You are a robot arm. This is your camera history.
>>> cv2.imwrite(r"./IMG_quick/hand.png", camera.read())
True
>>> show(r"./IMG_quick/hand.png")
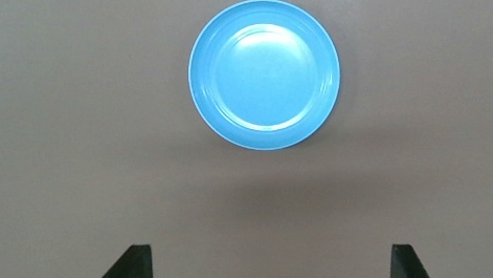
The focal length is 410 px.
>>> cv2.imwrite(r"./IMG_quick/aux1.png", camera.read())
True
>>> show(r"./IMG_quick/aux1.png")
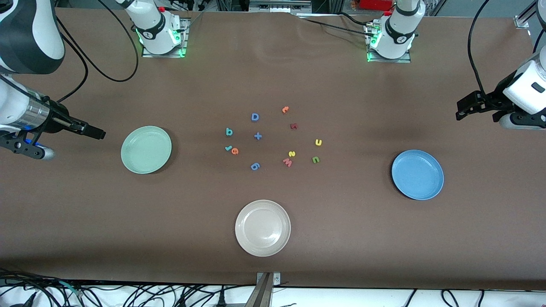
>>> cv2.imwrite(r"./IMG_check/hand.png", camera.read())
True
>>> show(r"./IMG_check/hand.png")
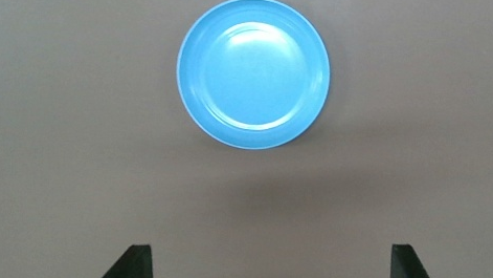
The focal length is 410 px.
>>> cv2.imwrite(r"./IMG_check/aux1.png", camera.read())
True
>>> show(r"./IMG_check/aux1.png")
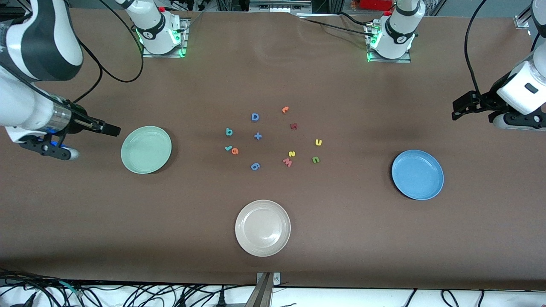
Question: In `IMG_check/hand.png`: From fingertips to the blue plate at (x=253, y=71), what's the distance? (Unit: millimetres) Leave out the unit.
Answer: 395

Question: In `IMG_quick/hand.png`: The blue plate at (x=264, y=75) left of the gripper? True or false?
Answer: True

